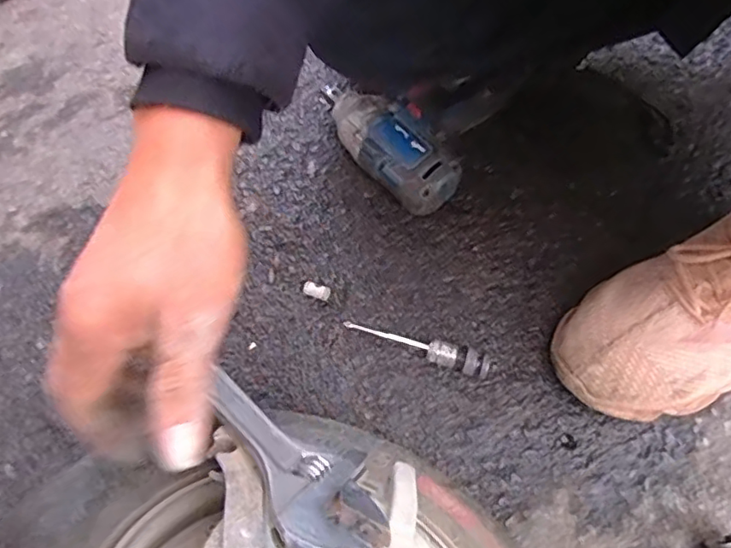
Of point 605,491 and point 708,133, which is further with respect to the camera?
point 708,133

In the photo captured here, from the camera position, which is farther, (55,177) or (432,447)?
(55,177)

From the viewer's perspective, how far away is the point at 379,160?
503 mm

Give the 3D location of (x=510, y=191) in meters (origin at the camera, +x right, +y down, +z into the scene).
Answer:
(0.134, -0.076, 0.544)

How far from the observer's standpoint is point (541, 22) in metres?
0.432

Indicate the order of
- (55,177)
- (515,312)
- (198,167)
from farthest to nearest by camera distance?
(55,177), (515,312), (198,167)

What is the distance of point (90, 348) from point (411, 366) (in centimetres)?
29.4

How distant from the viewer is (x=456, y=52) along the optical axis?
0.425 meters

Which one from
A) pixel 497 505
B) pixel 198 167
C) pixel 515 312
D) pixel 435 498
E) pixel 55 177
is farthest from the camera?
pixel 55 177

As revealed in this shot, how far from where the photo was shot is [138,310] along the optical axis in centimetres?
24.6

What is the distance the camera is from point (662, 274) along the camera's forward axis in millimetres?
455

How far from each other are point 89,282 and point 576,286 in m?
0.401

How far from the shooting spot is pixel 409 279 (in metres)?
0.519

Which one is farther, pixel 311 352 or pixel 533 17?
pixel 311 352

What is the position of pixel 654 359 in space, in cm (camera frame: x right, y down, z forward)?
(21.6, 6.4, 44.1)

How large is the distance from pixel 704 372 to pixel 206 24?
1.366ft

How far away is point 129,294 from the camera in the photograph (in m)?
0.245

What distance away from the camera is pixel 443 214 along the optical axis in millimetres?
537

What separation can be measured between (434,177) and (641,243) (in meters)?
0.198

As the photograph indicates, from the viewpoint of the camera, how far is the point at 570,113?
0.569 m

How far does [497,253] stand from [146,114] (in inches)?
13.58

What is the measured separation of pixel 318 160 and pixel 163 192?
0.319 metres

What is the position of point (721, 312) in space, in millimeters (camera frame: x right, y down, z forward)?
(256, 28, 426)
